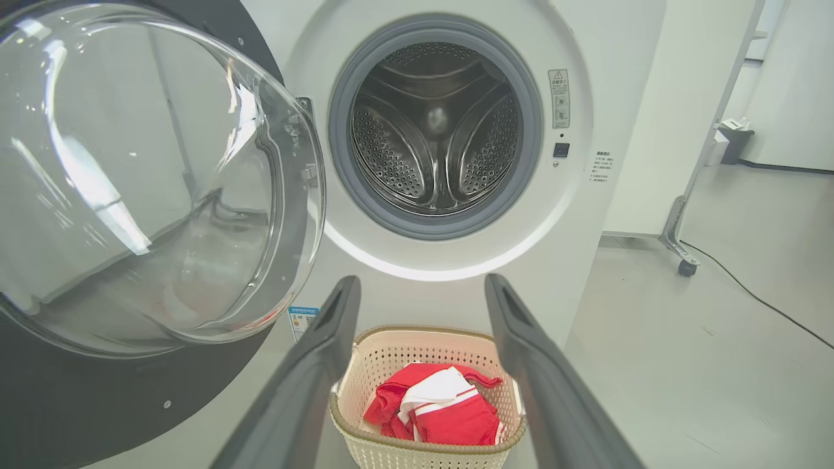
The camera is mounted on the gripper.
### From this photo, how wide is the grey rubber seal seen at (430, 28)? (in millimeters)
Somewhere near 327 mm.

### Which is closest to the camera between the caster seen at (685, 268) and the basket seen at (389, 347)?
That would be the basket.

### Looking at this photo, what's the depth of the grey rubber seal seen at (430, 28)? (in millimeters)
I'd say 429 mm.

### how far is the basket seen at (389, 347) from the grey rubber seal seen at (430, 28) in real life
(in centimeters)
My estimate is 53.2 cm.

